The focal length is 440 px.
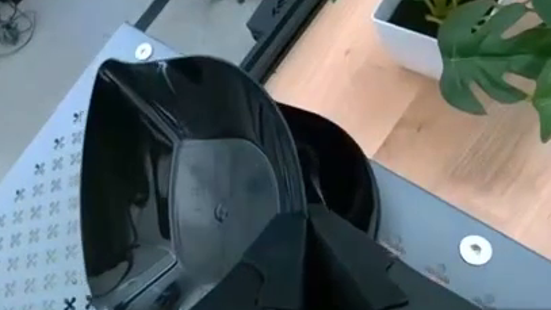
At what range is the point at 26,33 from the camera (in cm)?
188.6

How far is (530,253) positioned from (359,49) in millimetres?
249

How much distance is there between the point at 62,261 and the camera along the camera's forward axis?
0.194 m

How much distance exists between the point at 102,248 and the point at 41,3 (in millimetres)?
2161

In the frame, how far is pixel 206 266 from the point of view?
13.7cm

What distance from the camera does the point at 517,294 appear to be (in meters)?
0.140

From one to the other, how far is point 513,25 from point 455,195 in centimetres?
12.3

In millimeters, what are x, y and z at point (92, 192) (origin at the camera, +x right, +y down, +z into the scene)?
(-63, 13, 149)

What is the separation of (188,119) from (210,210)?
0.030m

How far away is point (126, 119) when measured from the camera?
0.148 m

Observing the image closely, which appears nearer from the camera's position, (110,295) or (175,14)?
(110,295)

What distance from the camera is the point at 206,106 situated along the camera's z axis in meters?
0.134

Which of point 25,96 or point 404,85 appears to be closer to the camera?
point 404,85

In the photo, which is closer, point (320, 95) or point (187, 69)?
point (187, 69)

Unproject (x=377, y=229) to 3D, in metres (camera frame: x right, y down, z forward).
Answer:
(0.035, 0.025, 0.152)

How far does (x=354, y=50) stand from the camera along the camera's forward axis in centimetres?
36.2

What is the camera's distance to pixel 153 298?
0.141 metres

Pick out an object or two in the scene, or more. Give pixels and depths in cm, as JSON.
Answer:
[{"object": "grey perforated box", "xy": [12, 234], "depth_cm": 20.8}, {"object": "glossy black mini plate", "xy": [180, 180], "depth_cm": 14.4}]
